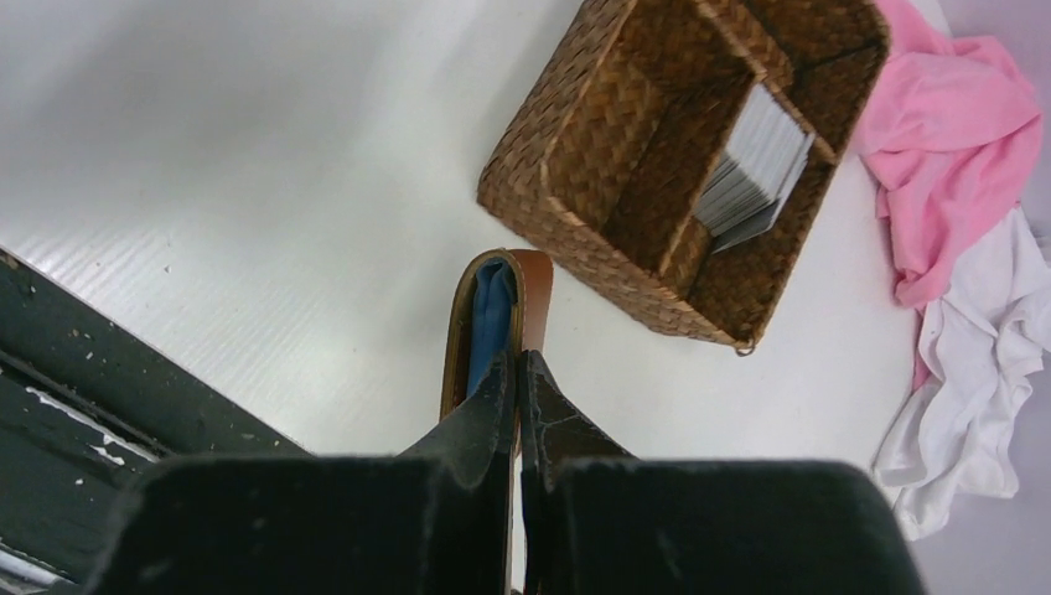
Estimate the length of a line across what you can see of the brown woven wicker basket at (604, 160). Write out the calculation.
True size ≈ 20.0 cm
Edges: (544, 70), (823, 193)
Size in pixels = √((823 - 544)² + (193 - 70)²) = 305 px
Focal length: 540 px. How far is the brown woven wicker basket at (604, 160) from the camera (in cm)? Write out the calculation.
Depth = focal length · true size / size in pixels = 540 · 20.0 / 305 = 35.4 cm
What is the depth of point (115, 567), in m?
0.030
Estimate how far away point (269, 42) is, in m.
0.272
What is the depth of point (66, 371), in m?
0.243
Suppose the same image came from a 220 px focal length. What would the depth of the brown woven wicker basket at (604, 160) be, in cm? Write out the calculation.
Depth = focal length · true size / size in pixels = 220 · 20.0 / 305 = 14.4 cm
